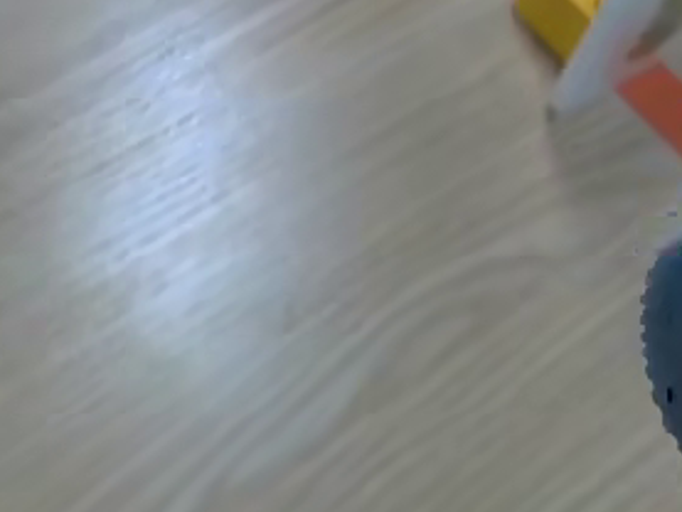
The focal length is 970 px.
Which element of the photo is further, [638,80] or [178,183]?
[638,80]

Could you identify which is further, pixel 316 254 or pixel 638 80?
pixel 638 80

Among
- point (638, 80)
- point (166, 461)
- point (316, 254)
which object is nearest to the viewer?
point (166, 461)

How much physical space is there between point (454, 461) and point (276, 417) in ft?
0.137

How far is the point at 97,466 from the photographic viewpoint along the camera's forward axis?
0.688ft

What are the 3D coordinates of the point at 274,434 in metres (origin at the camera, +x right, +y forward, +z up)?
(-0.015, 0.221, -0.041)

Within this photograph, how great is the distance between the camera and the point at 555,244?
0.257 metres

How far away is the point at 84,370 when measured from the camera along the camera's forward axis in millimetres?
218

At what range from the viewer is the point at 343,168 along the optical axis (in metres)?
0.254

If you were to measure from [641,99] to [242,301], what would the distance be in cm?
13.1

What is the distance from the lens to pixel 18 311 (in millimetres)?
221

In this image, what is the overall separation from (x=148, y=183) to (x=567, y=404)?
0.377 ft

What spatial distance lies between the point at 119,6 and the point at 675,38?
15.4 centimetres

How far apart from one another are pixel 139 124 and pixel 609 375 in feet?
0.435

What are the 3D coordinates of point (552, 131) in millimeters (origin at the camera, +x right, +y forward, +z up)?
(57, 272, 34)

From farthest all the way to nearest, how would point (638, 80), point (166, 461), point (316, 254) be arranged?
point (638, 80) → point (316, 254) → point (166, 461)

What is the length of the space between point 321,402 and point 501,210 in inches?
2.83

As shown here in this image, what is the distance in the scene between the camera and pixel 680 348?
109 millimetres

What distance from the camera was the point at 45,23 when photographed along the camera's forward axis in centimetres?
25.6

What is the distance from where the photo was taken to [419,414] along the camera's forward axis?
0.755ft

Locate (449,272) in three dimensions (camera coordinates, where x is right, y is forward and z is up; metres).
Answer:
(0.026, 0.248, -0.004)

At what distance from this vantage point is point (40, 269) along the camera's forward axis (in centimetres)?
22.6

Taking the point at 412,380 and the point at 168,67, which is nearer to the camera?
the point at 412,380
